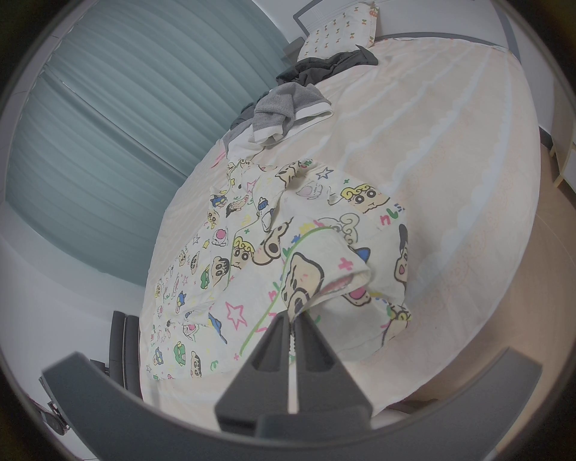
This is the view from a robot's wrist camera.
The camera sees pixel (248,287) at a depth of thirteen centimetres.
In camera coordinates, pixel (157,205) has a depth of one hundred thirty centimetres.
Of pixel (238,136) and pixel (298,209), the shallower in depth is pixel (298,209).
Out of pixel (253,148) and pixel (193,360), closest to the camera is pixel (193,360).
Measured in 3D, the distance from pixel (298,209) to pixel (223,203) is twenty-four centimetres.
The photo places pixel (223,203) at a depth of thirty-four centimetres.
